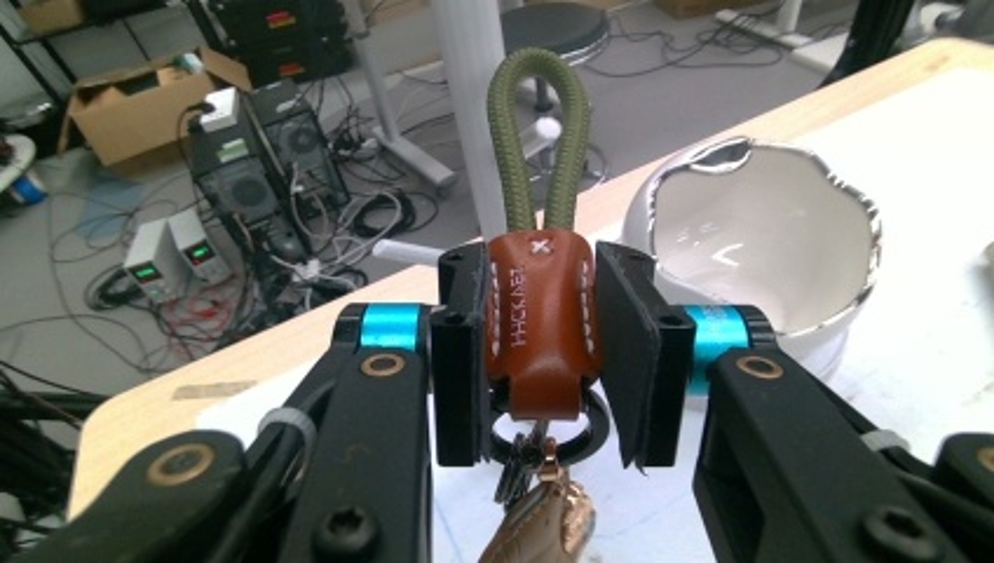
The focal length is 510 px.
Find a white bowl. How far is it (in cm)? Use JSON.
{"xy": [758, 231], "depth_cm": 33.6}
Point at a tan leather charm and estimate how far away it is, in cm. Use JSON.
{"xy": [542, 341], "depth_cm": 9.6}
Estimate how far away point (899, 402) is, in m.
0.287
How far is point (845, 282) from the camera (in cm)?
28.1
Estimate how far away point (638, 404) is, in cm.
8.2
